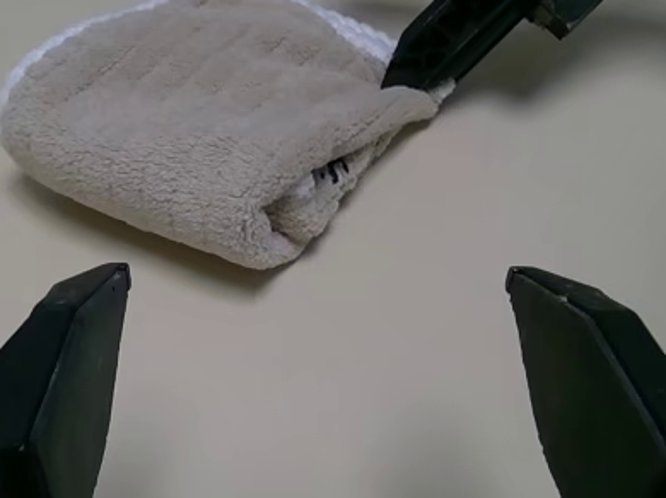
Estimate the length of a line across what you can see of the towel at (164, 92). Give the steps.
Real size ≈ 13.7 cm
Edges: (42, 46), (366, 170)
Size in the image = sqrt((366 - 42)^2 + (170 - 46)^2) = 347 px
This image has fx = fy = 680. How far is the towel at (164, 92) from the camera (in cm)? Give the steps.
Distance from the camera = focal length * real size / size in the image = 680 * 13.7 / 347 = 26.8 cm
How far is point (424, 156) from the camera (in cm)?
28.9
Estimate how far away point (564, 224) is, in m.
0.254
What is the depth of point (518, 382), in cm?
20.0
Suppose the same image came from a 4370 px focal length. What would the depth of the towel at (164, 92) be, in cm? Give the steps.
Distance from the camera = focal length * real size / size in the image = 4370 * 13.7 / 347 = 172.5 cm
